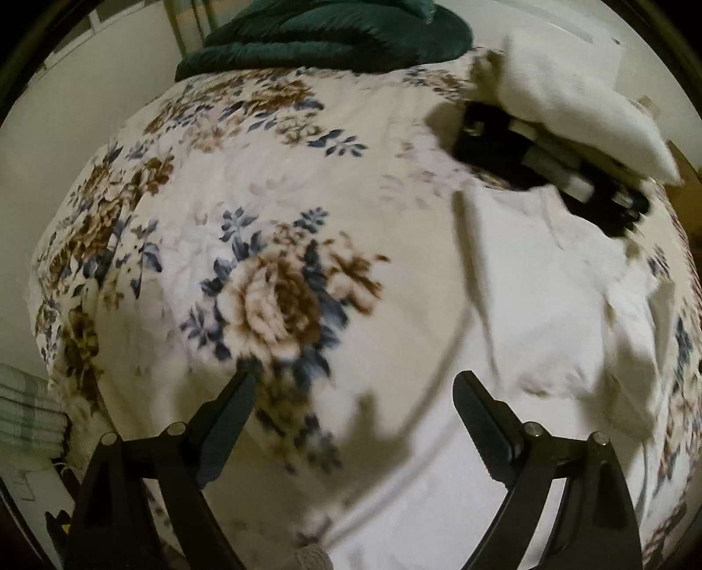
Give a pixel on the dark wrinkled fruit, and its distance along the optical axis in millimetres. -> Not visible.
What's the distance between the spot at (320,338) and the white garment at (544,307)? -> 215 millimetres.
Find the floral blanket and give the pixel. -> (263,272)
Work out how much farther the spot at (228,248) lies from the camera than the spot at (535,370) does. -> 64 millimetres.
